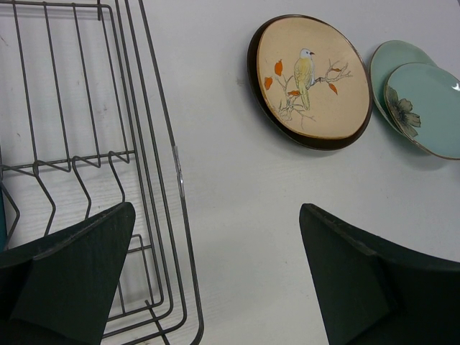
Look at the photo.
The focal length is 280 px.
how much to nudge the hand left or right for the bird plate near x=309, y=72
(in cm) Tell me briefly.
Should be 13.0 cm to the right.

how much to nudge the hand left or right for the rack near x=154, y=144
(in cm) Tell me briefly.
Should be 8.5 cm to the left.

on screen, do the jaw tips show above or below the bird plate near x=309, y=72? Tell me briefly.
The jaw tips appear below the bird plate near x=309, y=72 in the shot.

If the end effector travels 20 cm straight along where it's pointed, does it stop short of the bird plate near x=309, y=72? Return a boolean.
True

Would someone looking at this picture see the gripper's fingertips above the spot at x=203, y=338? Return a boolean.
True.

